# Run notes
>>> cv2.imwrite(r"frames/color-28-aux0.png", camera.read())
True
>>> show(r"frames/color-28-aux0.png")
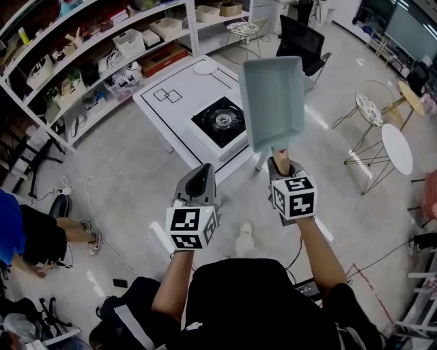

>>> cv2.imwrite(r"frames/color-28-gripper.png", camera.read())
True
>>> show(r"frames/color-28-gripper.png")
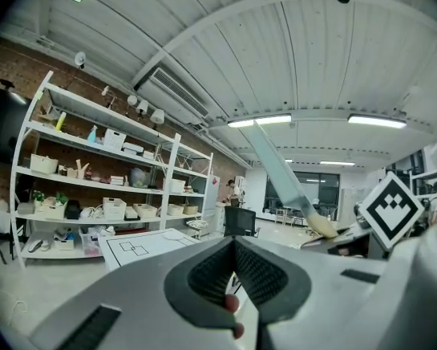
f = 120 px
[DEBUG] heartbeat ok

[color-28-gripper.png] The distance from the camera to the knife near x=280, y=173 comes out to 17 cm.
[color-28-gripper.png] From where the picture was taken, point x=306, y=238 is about 301 cm away.
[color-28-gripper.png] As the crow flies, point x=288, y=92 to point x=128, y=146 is 254 cm.
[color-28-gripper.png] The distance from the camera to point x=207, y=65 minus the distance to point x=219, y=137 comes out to -252 cm.
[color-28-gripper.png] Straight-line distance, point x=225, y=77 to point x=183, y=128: 155 cm.
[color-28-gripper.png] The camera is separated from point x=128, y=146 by 137 cm.
